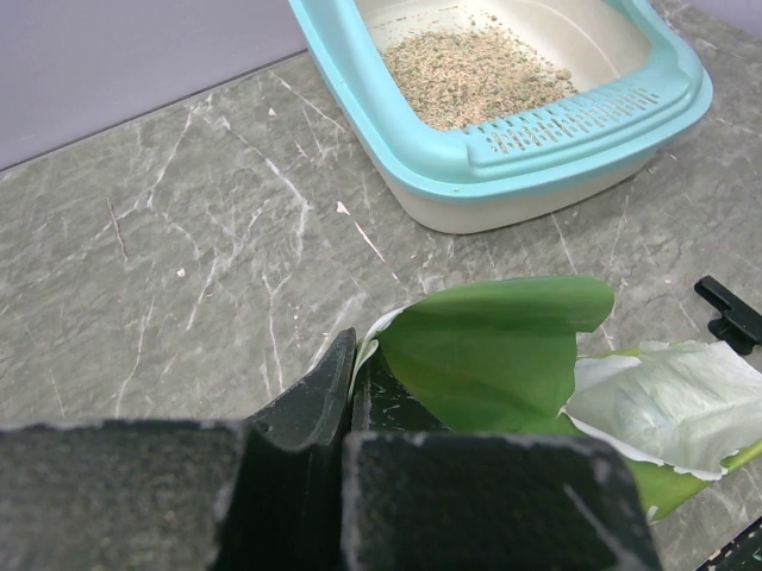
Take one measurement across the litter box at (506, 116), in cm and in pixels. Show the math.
Real size ≈ 31.5 cm
Endpoints: (347, 116), (700, 116)
Size in the image = 700 − 347 = 353 px
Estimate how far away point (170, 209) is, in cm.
52.0
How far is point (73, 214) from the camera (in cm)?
52.8
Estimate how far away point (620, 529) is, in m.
0.030
